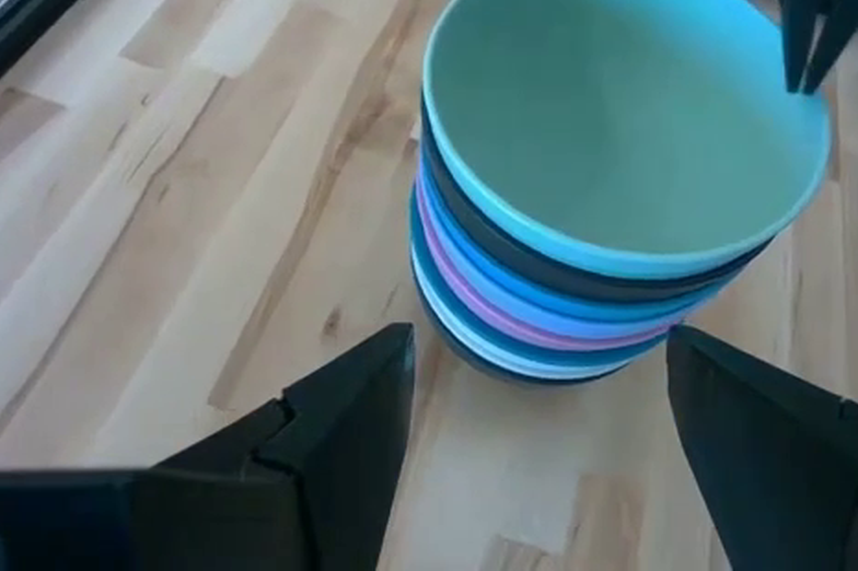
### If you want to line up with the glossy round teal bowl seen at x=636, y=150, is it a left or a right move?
Right.

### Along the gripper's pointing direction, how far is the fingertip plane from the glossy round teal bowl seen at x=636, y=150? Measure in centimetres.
Around 15.9 cm.

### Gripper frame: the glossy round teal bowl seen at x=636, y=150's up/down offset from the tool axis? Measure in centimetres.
0.7 cm up.

